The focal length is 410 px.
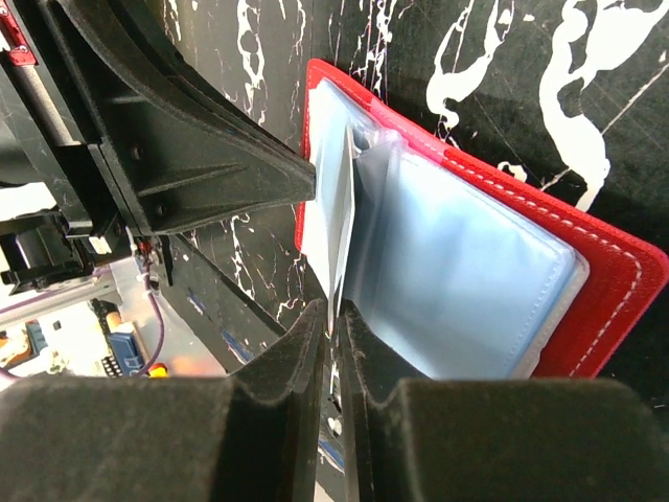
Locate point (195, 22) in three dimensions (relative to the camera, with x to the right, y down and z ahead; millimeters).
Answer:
(-86, -144, 252)

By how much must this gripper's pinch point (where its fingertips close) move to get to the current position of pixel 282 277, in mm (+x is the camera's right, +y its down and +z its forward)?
(-33, -5, 124)

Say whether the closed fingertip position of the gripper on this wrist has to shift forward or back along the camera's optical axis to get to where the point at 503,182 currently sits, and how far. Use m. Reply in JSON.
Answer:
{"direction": "back", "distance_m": 0.021}

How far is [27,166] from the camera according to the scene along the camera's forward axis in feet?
0.534

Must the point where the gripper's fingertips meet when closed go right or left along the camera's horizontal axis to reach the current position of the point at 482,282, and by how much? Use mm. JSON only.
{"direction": "right", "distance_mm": 49}

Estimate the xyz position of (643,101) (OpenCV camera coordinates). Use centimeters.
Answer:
(7.7, -3.8, 10.1)

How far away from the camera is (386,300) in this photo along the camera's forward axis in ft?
0.550

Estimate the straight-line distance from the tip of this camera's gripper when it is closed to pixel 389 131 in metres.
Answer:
0.069

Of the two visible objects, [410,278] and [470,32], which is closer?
[470,32]

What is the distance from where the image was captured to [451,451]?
0.032 metres

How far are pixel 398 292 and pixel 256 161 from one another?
0.282ft

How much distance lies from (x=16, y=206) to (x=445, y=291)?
485 mm

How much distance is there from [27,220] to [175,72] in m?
0.362

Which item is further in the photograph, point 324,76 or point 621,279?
point 324,76

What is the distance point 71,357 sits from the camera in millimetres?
1344

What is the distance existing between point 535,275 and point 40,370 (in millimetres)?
1593

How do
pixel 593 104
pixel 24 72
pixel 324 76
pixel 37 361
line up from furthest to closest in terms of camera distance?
pixel 37 361
pixel 324 76
pixel 24 72
pixel 593 104

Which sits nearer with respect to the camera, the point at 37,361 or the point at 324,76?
the point at 324,76

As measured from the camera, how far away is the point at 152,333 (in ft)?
2.233

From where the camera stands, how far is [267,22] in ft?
0.658

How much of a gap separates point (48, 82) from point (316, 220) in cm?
11.6

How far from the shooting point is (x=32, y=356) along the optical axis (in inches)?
52.28

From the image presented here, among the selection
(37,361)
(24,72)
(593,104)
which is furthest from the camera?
(37,361)

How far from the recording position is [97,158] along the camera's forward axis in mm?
158

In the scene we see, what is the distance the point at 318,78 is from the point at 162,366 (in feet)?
2.062

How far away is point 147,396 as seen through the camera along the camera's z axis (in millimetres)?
33

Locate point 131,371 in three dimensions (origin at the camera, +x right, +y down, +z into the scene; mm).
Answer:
(-391, 223, 780)
